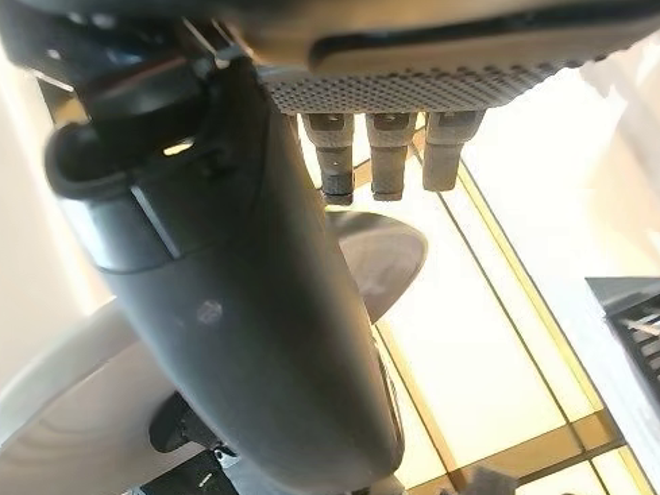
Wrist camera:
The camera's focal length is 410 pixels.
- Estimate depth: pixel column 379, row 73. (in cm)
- 6.4 centimetres or so.
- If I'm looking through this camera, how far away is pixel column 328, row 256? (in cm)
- It's about 7.3 centimetres away.
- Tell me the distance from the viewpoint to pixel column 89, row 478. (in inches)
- Roughly 8.4 inches from the viewpoint.
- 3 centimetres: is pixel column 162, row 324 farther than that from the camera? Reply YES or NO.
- YES.
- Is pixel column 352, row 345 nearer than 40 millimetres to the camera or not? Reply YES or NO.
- NO.
